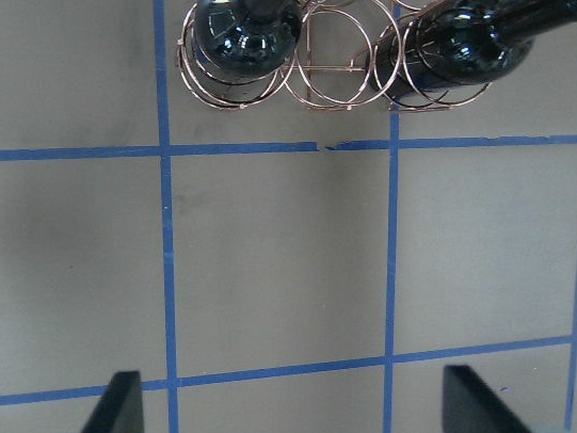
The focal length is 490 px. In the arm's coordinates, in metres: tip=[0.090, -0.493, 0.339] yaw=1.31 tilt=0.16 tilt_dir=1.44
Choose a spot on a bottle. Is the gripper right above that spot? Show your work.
Bottle: pixel (247, 13)
Going straight down, the gripper lands at: (210, 232)
Gap right in the image ≈ 0.008 m
Gap up in the image ≈ 0.154 m
Image right, in the arm's axes = (cos(yaw), sin(yaw)) = (cos(1.31), sin(1.31)) = (0.258, 0.966)
Image up, in the arm's axes = (-sin(yaw), cos(yaw)) = (-0.966, 0.258)
Move = gap right × image right + gap up × image up = 0.008 × (0.258, 0.966) + 0.154 × (-0.966, 0.258) = (-0.147, 0.047) m
Goal = tip + move = (0.090, -0.493) + (-0.147, 0.047) = (-0.057, -0.446) m
Length of the move = √((-0.147)² + 0.047²) = 0.154 m
Lined up (within 0.02 m)? 0.154 ≥ 0.02, so no
